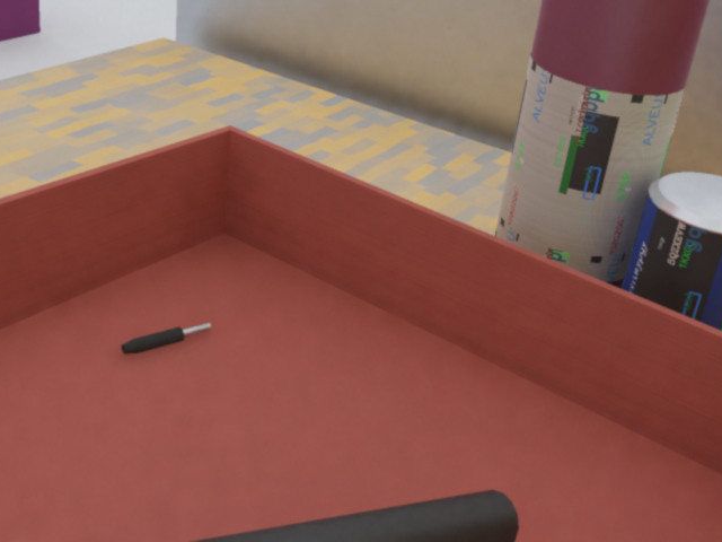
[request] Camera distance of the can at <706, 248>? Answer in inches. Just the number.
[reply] 20.4
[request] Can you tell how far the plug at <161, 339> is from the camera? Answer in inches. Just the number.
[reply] 21.5
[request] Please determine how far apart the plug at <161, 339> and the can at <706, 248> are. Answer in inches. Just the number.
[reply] 11.3
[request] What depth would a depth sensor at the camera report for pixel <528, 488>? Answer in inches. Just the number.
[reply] 19.0
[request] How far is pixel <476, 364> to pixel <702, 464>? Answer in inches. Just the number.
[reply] 5.2
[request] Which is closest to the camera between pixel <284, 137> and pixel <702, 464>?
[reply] pixel <702, 464>
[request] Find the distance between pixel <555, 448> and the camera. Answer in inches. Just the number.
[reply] 20.1
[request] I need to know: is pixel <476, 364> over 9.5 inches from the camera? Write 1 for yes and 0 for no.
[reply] 1
